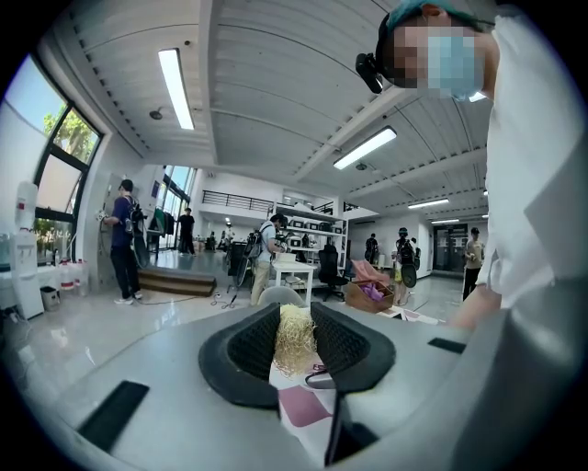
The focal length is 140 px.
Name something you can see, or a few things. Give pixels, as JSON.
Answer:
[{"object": "straw-coloured scrubber", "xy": [295, 330]}]

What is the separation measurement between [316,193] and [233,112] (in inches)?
110.24

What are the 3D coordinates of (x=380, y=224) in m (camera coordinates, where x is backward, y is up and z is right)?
(-5.367, 0.438, 3.642)

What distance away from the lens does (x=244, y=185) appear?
5334 mm

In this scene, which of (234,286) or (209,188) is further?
(209,188)

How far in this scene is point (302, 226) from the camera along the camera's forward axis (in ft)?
10.080

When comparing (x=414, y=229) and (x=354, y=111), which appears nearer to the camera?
(x=354, y=111)

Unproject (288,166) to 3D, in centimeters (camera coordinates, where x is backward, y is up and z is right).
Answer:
(-311.4, 162.9, -15.0)

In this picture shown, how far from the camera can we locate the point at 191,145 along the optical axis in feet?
7.245

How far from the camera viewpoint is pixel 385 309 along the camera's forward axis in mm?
573

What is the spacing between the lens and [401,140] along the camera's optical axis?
168.6 centimetres

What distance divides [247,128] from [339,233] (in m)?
3.034

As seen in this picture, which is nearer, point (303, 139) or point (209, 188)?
point (303, 139)

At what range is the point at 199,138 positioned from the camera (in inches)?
80.01

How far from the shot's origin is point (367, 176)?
3.038m

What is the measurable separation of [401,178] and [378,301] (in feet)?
11.219

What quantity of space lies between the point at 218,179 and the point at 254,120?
4047 mm

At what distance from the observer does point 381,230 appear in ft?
17.415
